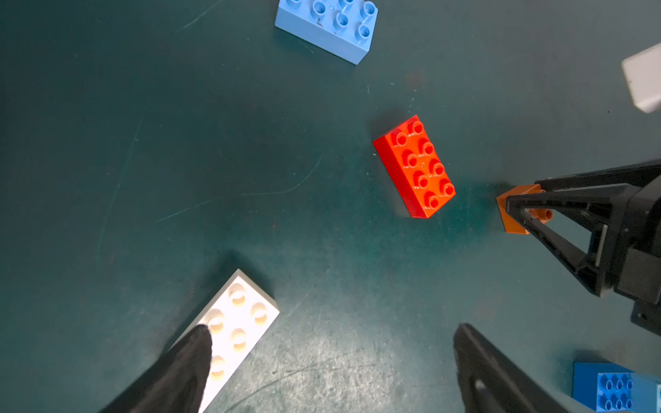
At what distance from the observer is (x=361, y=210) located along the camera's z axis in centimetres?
19.0

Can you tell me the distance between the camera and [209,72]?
15.9 cm

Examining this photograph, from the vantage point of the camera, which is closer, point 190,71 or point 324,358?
point 190,71

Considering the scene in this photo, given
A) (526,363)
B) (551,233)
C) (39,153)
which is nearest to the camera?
(39,153)

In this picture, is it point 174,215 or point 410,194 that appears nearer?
point 174,215

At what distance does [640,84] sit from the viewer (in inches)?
4.62

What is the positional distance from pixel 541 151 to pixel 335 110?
212mm

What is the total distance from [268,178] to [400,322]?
136mm

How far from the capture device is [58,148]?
135 mm

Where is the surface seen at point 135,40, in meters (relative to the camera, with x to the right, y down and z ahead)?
(-0.109, -0.087, 0.147)

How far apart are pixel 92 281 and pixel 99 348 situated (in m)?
0.032

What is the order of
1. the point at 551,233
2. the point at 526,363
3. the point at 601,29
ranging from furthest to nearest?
the point at 601,29
the point at 526,363
the point at 551,233

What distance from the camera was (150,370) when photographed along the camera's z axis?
7.4 centimetres

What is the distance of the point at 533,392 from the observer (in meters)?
0.066

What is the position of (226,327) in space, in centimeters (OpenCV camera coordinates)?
(-5.4, 5.9, 14.2)

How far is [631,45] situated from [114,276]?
0.550 m

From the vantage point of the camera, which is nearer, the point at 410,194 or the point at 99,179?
the point at 99,179

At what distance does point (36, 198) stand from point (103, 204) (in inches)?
1.07

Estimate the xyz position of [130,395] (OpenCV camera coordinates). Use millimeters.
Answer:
(-48, 43, 66)

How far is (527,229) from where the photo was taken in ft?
0.685

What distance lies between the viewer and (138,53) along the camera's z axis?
147 mm

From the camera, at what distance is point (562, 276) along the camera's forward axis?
10.21 inches

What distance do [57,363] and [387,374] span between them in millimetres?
189
